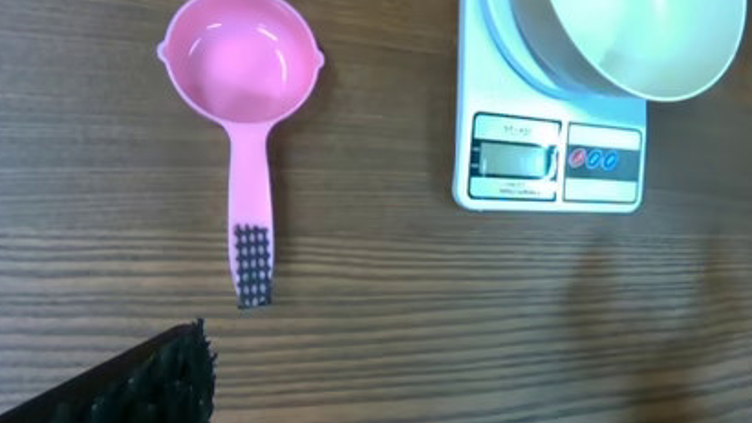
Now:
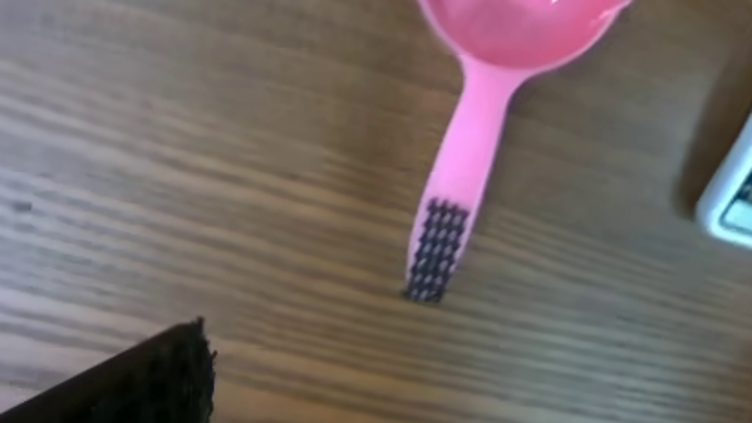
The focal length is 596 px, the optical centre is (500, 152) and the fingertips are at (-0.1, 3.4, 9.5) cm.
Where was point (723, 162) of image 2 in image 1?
[455, 156]
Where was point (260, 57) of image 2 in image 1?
[86, 178]
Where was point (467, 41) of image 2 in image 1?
[228, 116]
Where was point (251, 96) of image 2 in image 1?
[85, 207]
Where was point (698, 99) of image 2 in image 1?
[419, 122]
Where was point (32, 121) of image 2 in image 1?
out of view
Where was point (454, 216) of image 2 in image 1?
[257, 235]
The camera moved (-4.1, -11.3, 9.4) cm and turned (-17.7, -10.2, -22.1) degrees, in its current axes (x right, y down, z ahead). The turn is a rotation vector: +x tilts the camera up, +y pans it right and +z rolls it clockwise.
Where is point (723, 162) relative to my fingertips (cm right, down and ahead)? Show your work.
In image 1: (455, 156)
Lens distortion: small
Without the rotation = (455, 156) rotated by (17.7, 10.2, 22.1) degrees = (599, -27)
Disparity in y = -27 - 162 = -189 px
Pixels from centre = -27 - 152 = -179 px
Depth = (focal length * move down - pixels from centre * move ahead) / disparity = (596 * (-11.3) - (-179) * 9.4) / (-189) = (-6734.8 - (-1682.6)) / (-189) = -5052.2 / (-189) = 26.7 cm
Right of the camera = (x - centre x) * depth / focal length = (723 - 500) * 26.7 / 596 = 10.0 cm
Down from the camera = (y - centre y) * depth / focal length = (162 - 152) * 26.7 / 596 = 0.4 cm
From the fingertips = (right, down, depth) - fingertips = (10.0, 0.4, 26.7) - (-0.1, 3.4, 9.5) = (10.1, -3.0, 17.2) cm
If I closed now, would that point be between the fingertips? no
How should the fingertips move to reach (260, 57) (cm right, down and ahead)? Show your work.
In image 1: (86, 178)
Lens distortion: small
Without the rotation = (86, 178) rotated by (17.7, 10.2, 22.1) degrees = (257, -136)
Disparity in y = -136 - 57 = -193 px
Pixels from centre = -136 - 152 = -288 px
Depth = (focal length * move down - pixels from centre * move ahead) / disparity = (596 * (-11.3) - (-288) * 9.4) / (-193) = (-6734.8 - (-2707.2)) / (-193) = -4027.6 / (-193) = 20.9 cm
Right of the camera = (x - centre x) * depth / focal length = (260 - 500) * 20.9 / 596 = -8.4 cm
Down from the camera = (y - centre y) * depth / focal length = (57 - 152) * 20.9 / 596 = -3.3 cm
From the fingertips = (right, down, depth) - fingertips = (-8.4, -3.3, 20.9) - (-0.1, 3.4, 9.5) = (-8.3, -6.7, 11.4) cm
If I closed now, would that point be between the fingertips? no
